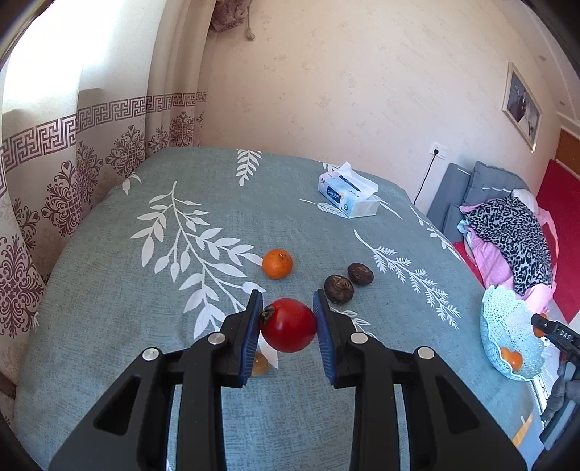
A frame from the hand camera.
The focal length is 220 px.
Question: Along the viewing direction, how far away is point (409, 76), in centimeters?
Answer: 93cm

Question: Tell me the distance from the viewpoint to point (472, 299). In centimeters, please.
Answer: 33cm

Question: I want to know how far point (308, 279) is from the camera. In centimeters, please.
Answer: 30cm

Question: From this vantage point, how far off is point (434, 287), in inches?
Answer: 14in

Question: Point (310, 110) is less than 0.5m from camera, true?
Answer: no

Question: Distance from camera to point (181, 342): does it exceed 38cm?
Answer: no

